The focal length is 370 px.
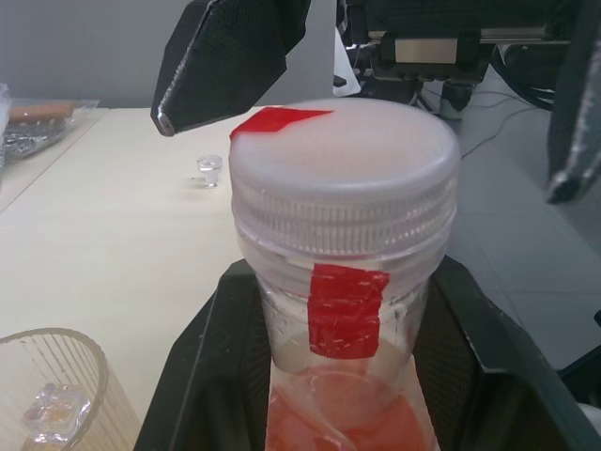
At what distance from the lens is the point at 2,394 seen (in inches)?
5.93

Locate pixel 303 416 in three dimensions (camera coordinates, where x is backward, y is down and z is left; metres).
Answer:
(-0.077, 0.040, 0.000)

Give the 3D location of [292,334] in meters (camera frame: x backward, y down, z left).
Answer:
(-0.066, 0.019, 0.002)

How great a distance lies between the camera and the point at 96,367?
0.144m

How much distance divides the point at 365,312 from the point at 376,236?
0.014 m

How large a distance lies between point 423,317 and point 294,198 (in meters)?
0.039

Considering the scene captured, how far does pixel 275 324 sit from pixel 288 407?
0.075 ft

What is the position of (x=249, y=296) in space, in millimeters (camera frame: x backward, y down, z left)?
(-66, 13, 9)

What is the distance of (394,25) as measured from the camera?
0.102 m

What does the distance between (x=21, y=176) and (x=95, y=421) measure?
0.424m

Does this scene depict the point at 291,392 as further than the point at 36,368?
No

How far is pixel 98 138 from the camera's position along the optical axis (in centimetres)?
52.0

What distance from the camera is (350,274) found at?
56 mm

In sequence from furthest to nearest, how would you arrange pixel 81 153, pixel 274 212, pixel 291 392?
pixel 81 153
pixel 291 392
pixel 274 212

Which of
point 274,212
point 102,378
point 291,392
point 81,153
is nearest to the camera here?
point 274,212

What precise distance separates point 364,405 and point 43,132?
573 millimetres

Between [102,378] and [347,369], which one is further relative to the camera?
[102,378]

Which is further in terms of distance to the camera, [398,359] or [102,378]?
[102,378]

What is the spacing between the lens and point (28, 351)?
0.508ft

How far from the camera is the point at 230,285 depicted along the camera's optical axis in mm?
70

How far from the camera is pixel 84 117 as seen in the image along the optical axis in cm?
58.3

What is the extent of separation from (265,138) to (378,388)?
5.2cm

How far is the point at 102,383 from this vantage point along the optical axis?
13.7cm
